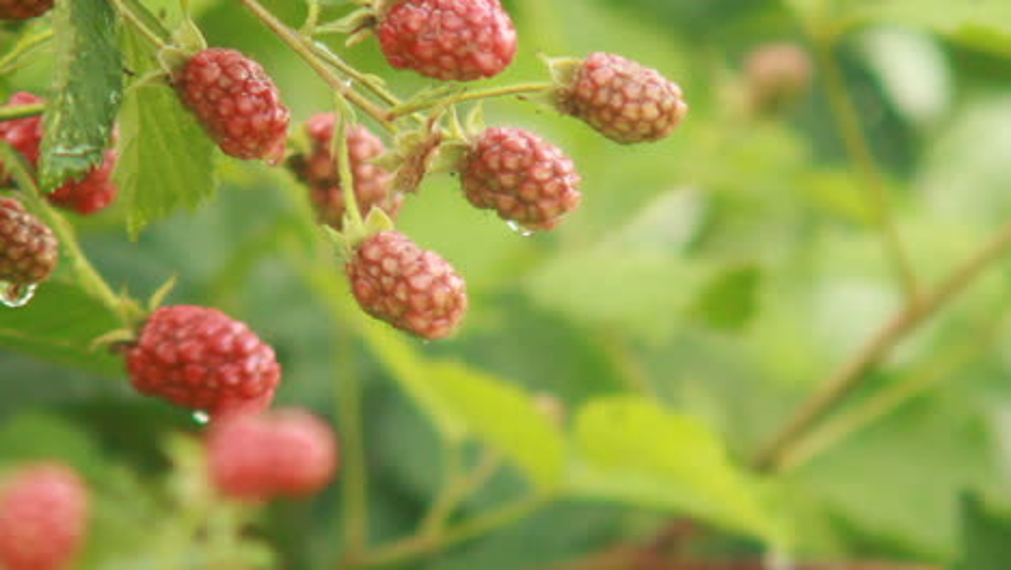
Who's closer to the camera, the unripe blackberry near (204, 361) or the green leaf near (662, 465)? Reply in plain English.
Of the two, the unripe blackberry near (204, 361) and the green leaf near (662, 465), the one nearest the camera is the unripe blackberry.
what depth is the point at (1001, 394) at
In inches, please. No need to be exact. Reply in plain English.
Along the camera's viewing axis, the point at (1001, 394) is 20 inches out.
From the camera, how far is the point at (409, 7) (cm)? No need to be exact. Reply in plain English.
The point at (409, 7) appears at a camera distance of 25 centimeters.
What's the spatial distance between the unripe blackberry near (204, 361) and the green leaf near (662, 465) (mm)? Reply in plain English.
Measured in 3D, the distance from the unripe blackberry near (204, 361) to the green leaf near (662, 465) is 144 millimeters.
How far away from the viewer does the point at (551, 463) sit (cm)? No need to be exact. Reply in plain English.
Relative to the camera, the point at (551, 463) sits at a depth of 39 centimeters.
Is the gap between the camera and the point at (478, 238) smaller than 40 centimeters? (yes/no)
no
